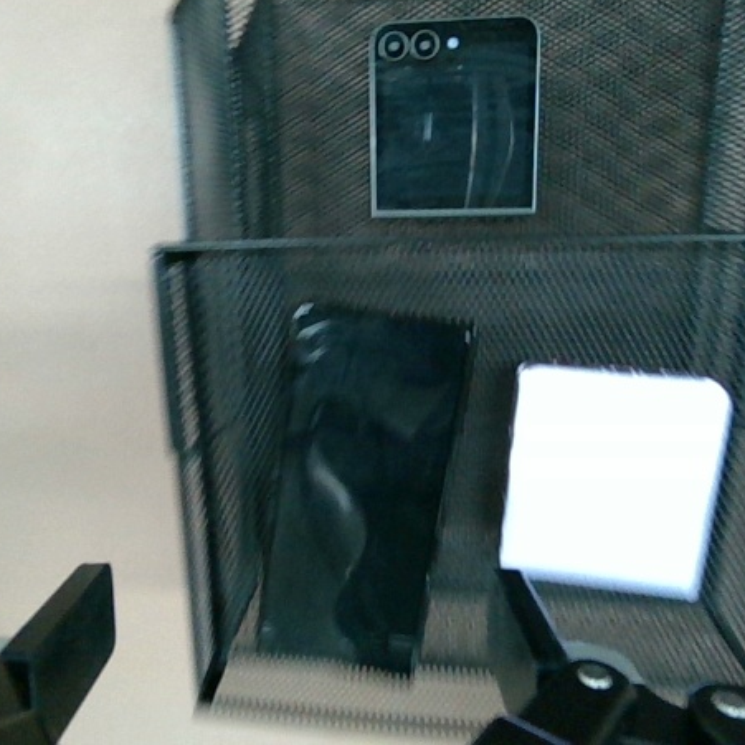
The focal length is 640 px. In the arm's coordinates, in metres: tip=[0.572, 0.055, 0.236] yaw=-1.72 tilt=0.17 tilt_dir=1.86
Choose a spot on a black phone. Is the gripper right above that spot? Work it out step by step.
Black phone: at (453, 83)
Going straight down, the gripper lands at: (357, 453)
Offset right in the image ≈ 0.037 m
Offset up in the image ≈ 0.151 m
Image right, in the arm's axes = (cos(yaw), sin(yaw)) = (cos(-1.72), sin(-1.72)) = (-0.149, -0.989)
Image up, in the arm's axes = (-sin(yaw), cos(yaw)) = (0.989, -0.149)
Move = offset right · image right + offset up · image up = 0.037 · (-0.149, -0.989) + 0.151 · (0.989, -0.149) = (0.144, -0.059) m
New position = tip + move = (0.572, 0.055) + (0.144, -0.059) = (0.716, -0.004) m
Length of the move = √(0.144² + (-0.059)²) = 0.156 m
Lined up (within 0.02 m)? 0.156 ≥ 0.02, so no
